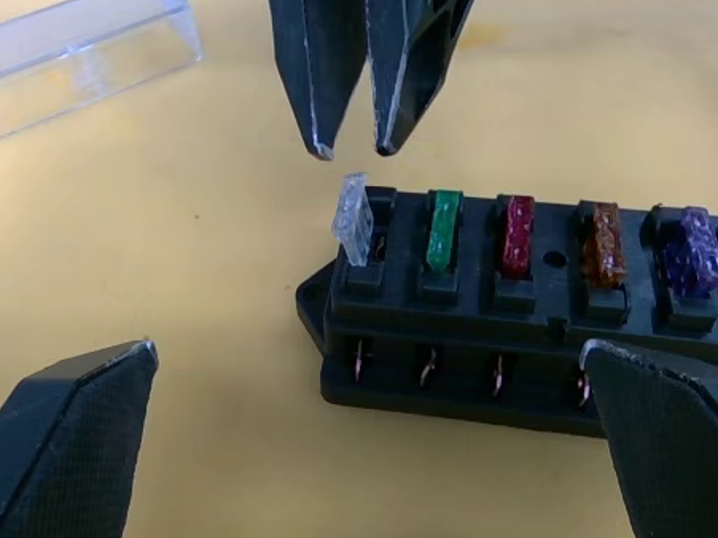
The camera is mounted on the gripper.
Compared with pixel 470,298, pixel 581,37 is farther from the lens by 11 cm.
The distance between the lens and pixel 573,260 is 14 cm.
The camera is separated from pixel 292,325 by 16 cm.
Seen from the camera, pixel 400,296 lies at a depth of 13 cm.
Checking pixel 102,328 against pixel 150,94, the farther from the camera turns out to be pixel 150,94.
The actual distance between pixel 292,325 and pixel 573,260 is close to 7 cm.
